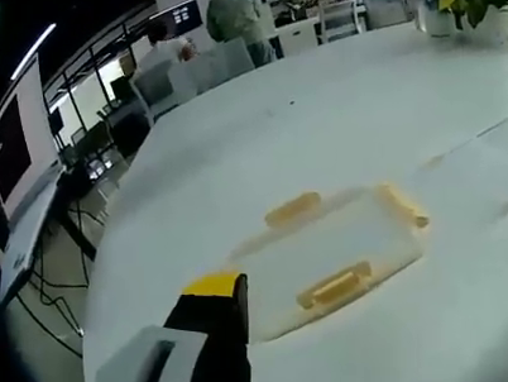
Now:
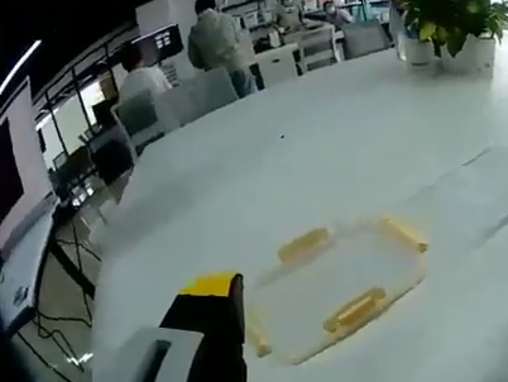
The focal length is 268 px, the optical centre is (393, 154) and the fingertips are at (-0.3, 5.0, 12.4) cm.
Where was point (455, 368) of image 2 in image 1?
[445, 361]
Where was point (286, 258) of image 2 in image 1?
[273, 224]
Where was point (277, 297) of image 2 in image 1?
[261, 267]
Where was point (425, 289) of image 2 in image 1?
[422, 267]
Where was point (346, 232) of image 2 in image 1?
[341, 199]
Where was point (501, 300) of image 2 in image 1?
[506, 288]
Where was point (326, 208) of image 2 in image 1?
[329, 174]
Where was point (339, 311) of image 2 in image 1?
[316, 286]
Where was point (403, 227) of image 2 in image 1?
[402, 197]
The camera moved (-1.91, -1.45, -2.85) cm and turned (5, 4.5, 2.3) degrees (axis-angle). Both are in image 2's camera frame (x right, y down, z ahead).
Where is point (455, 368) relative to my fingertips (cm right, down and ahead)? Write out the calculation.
Match in image 1: (445, 361)
Lens distortion: too large to triangulate
Depth by eye ≈ 15.3 cm
Right of the camera ≈ 4.8 cm
Down from the camera ≈ 16.5 cm
From the fingertips = (right, down, depth) − fingertips = (4.8, 16.5, 15.3) − (-0.3, 5.0, 12.4) = (5.1, 11.5, 2.9) cm
If I closed now, would that point be between the fingertips? no
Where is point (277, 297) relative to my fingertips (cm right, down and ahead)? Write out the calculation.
Match in image 1: (261, 267)
Lens distortion: large, but it mostly cancels out here
Without the rotation = (261, 267) rotated by (-5, -4.5, -2.3) degrees = (233, 308)
Shift in x = 233 − 277 = -44 px
Pixels from centre = 233 − 393 = -160 px
Depth = (focal length × move right − pixels from centre × move ahead) ÷ shift = (268 × (-1.91) − (-160) × (-2.85)) ÷ (-44) = (-511.88 − 456) ÷ (-44) = -967.88 ÷ (-44) = 22.0 cm
Right of the camera ≈ -11.5 cm
Down from the camera ≈ 14.2 cm
From the fingertips = (right, down, depth) − fingertips = (-11.5, 14.2, 22.0) − (-0.3, 5.0, 12.4) = (-11.2, 9.2, 9.6) cm
If I closed now, would that point be between the fingertips? no
